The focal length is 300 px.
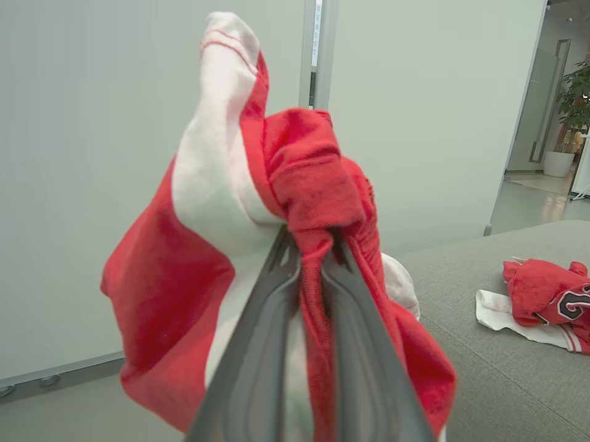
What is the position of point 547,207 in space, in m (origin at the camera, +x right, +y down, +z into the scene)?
(2.527, -0.131, 2.858)

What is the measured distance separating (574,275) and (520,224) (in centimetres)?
240.9

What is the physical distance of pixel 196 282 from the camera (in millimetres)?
98

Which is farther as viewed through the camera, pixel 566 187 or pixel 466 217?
pixel 566 187

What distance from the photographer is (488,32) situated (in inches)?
37.49

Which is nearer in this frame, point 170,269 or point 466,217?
point 170,269

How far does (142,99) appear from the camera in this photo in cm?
56.3

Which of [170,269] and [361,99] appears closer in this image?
[170,269]

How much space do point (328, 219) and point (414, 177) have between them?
3.326 ft

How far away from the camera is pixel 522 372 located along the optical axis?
14.80 inches

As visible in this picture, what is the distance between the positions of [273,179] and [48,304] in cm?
73.4

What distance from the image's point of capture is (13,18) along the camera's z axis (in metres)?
0.438

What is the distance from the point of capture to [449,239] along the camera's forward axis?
1219 mm

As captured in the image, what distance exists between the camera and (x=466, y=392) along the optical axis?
0.402m

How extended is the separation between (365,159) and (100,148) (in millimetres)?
653

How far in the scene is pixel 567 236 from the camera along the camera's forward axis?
2.635ft

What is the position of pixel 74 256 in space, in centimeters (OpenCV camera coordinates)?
(-43.5, 7.0, 59.6)
